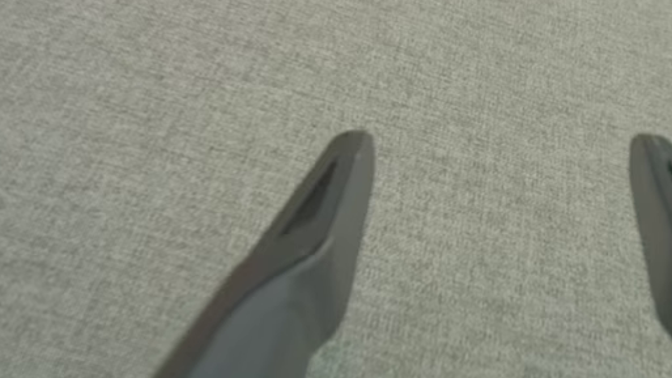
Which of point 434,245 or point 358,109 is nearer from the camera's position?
point 434,245

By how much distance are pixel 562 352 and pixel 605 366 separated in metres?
0.012

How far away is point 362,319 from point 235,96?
7.0 cm

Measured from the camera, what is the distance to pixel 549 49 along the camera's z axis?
20.9 cm

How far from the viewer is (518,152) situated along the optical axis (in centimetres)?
18.2

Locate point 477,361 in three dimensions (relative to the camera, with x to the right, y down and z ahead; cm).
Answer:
(3.3, 4.0, 15.1)

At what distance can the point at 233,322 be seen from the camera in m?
0.076

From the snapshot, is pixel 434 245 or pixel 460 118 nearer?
pixel 434 245

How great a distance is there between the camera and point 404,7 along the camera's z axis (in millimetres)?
210

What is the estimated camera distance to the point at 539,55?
0.206 m

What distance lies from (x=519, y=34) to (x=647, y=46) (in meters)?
0.054

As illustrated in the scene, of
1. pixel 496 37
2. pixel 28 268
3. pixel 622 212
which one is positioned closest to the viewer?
pixel 28 268

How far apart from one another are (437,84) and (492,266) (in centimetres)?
6.1

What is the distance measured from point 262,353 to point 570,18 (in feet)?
0.625

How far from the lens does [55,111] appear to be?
0.567 feet

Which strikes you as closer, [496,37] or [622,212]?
[622,212]

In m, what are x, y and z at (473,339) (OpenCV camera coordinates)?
(0.033, 0.036, 0.153)

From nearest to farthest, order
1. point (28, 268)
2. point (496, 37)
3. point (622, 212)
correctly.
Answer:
point (28, 268)
point (622, 212)
point (496, 37)

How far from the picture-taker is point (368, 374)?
0.484 ft

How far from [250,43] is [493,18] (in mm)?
83

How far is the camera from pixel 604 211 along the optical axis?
0.174m

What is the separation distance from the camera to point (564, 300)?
0.160 m

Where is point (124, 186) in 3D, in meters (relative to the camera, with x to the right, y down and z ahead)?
(-0.048, -0.001, 0.164)
